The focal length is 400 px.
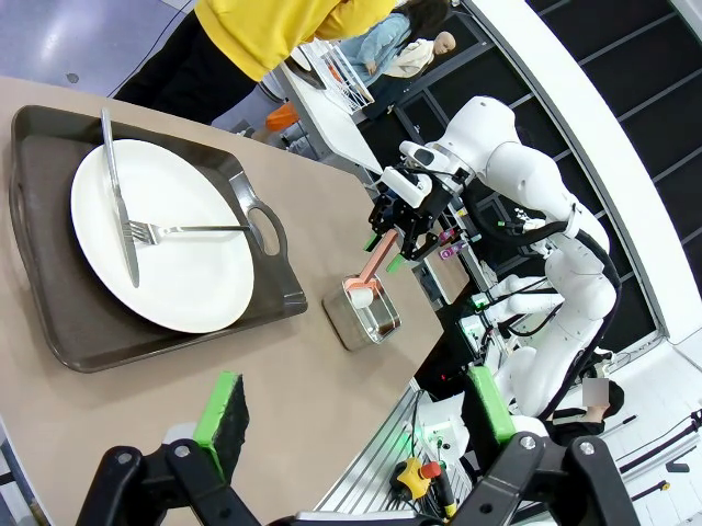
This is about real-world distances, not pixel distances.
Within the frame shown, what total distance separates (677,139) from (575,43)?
4.879 ft

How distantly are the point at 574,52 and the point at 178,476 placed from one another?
462.1cm

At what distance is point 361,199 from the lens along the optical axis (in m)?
1.191

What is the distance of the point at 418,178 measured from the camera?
605mm

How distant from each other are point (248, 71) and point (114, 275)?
0.834m

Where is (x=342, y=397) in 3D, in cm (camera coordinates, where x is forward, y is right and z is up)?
(57.9, -1.1, -19.3)

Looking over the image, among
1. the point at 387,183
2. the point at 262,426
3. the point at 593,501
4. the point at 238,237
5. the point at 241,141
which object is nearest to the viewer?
the point at 593,501

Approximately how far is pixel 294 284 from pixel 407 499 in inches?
23.19

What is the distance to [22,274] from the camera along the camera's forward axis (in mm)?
257

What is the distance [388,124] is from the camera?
4.446 m

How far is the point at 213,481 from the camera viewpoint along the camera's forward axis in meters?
0.083

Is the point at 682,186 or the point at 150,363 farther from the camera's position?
the point at 682,186

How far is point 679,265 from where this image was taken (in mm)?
3202

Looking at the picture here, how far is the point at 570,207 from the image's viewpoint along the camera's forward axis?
1.872ft

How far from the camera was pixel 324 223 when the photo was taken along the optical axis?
0.857m

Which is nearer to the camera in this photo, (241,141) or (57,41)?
(241,141)

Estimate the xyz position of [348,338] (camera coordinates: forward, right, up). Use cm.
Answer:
(65.2, -0.3, -11.4)

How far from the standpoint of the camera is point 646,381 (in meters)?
3.001

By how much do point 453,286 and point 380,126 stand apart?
2800 millimetres

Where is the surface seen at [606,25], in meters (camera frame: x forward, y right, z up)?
(3.038, 2.723, 2.590)

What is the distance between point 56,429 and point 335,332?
0.480 metres

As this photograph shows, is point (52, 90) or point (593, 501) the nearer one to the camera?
point (593, 501)

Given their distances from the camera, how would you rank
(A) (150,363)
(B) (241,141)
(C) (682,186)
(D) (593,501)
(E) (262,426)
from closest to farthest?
(D) (593,501), (A) (150,363), (E) (262,426), (B) (241,141), (C) (682,186)
